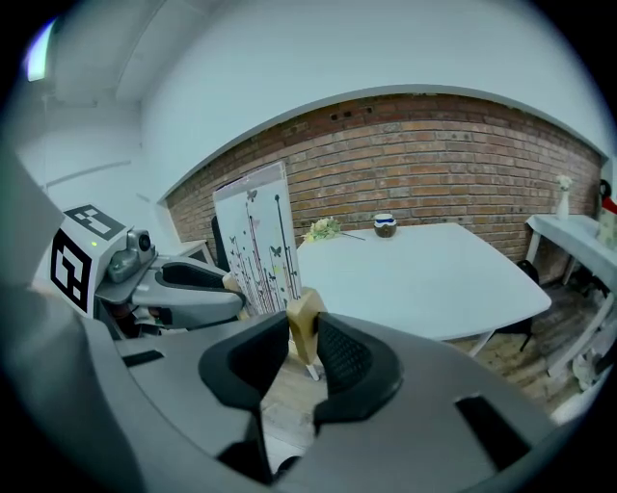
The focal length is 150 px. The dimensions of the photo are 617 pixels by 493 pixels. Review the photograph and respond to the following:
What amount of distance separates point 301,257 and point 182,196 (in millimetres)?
1709

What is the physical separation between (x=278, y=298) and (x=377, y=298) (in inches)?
11.06

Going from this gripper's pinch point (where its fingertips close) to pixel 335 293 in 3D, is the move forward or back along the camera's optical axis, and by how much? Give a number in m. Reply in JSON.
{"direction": "forward", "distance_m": 0.250}

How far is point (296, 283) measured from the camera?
100 millimetres

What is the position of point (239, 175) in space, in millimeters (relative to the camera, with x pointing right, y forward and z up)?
(-506, 982, 512)

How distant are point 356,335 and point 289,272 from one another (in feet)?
0.188

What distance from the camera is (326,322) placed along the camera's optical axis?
0.091 m

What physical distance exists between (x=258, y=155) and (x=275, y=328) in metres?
1.062

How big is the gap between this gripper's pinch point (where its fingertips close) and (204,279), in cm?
11.4

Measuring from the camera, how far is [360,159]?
69.1 centimetres

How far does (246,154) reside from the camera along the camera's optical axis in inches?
35.20

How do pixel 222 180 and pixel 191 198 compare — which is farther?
pixel 191 198

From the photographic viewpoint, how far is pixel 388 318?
24.8 centimetres

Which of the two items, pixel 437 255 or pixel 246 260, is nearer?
pixel 246 260

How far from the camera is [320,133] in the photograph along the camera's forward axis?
698mm

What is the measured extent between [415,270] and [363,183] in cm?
55.7

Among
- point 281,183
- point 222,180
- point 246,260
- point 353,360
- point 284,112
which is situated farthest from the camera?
point 222,180

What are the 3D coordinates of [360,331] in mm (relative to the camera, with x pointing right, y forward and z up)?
(30, 72, -49)

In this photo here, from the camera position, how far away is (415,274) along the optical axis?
1.100 feet

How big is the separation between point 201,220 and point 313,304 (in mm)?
1713

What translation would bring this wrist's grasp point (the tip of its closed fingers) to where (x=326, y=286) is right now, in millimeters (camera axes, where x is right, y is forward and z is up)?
(60, 282, -64)

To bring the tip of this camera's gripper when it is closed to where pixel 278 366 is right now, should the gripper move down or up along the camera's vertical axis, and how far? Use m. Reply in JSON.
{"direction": "down", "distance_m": 0.032}

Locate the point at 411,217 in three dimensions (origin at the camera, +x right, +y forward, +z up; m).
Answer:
(0.582, 0.710, 0.150)

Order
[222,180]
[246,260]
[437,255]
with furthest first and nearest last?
[222,180] > [437,255] > [246,260]

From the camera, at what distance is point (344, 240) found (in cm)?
65.2

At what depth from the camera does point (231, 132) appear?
71.8 cm

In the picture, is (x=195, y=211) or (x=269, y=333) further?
(x=195, y=211)
